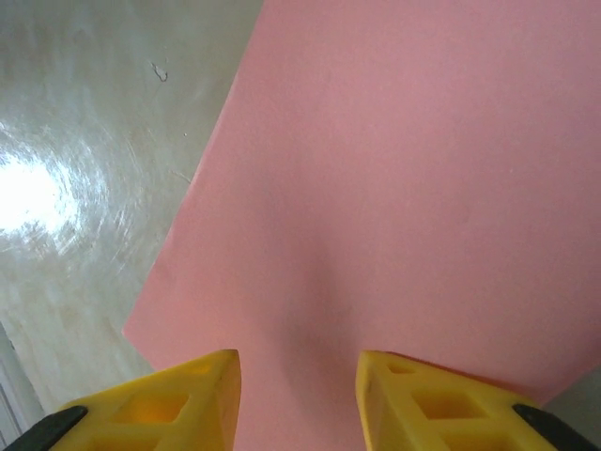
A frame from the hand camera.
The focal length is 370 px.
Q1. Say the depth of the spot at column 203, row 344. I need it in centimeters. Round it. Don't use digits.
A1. twelve centimetres

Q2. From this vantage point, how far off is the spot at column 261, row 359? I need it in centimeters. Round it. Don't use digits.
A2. eleven centimetres

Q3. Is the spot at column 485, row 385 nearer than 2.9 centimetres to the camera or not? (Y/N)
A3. N

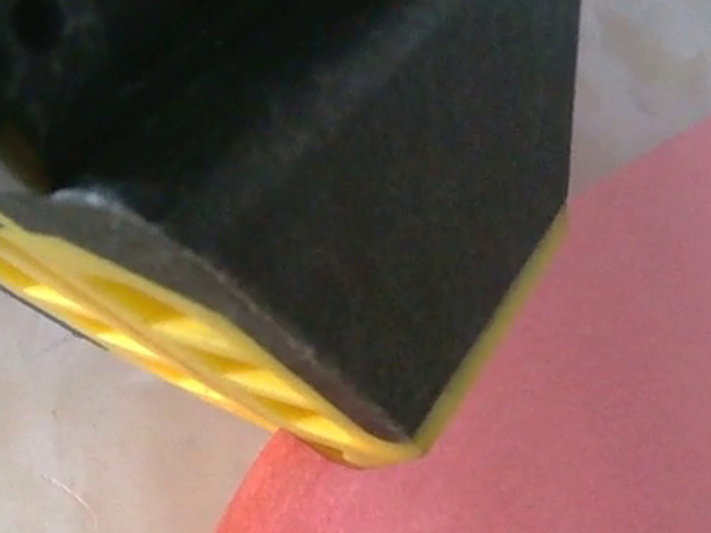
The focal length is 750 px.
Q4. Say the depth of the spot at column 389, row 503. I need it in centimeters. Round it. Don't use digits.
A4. fourteen centimetres

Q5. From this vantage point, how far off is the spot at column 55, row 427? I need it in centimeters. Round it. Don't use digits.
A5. thirteen centimetres

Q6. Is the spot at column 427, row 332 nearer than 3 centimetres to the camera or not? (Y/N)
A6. N

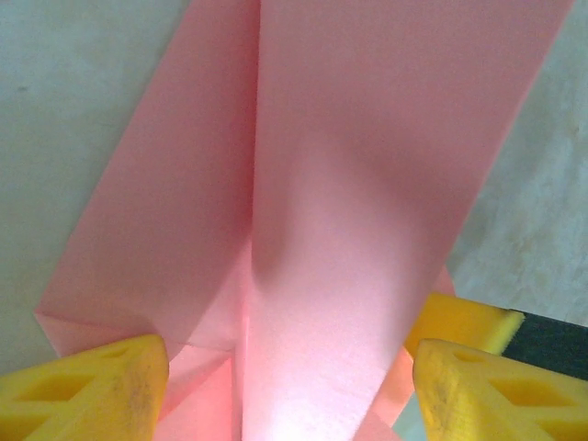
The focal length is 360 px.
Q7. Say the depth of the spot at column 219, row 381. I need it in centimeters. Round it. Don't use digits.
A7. eleven centimetres

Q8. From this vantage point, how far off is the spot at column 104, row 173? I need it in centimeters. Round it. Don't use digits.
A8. eight centimetres

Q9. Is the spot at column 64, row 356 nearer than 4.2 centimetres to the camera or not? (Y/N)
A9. N

